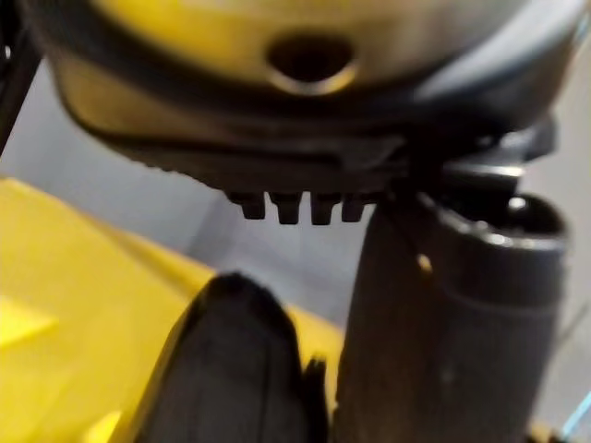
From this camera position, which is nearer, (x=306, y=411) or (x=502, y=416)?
(x=502, y=416)

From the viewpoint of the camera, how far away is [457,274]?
0.137ft

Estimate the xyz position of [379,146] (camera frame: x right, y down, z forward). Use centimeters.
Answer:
(1.4, -1.7, 5.2)

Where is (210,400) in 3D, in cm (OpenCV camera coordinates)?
(-3.1, 5.3, 8.8)

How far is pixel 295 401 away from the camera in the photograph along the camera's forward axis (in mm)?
83

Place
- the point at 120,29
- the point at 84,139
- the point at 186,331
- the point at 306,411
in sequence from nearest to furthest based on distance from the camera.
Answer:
the point at 120,29 → the point at 306,411 → the point at 186,331 → the point at 84,139

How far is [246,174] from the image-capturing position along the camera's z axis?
0.218 feet

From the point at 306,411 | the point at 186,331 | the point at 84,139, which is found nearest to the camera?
the point at 306,411

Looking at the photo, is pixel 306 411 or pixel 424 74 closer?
pixel 424 74

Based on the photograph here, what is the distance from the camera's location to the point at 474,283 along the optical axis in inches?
1.60

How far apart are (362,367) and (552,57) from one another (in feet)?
0.232

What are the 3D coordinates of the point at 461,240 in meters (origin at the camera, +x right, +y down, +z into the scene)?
(0.023, 0.001, 0.041)

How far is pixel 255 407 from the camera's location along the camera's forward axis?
0.081 m

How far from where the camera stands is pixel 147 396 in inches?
3.71

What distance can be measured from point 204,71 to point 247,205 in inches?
2.39

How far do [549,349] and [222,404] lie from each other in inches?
3.25

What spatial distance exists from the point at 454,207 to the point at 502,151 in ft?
0.049

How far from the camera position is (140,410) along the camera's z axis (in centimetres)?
9.3

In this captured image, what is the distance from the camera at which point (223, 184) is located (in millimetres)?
73

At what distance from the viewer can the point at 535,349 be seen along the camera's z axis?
4.2 centimetres

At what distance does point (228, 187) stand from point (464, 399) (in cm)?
7.1

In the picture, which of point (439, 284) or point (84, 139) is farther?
point (84, 139)

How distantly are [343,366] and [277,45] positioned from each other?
0.074 m
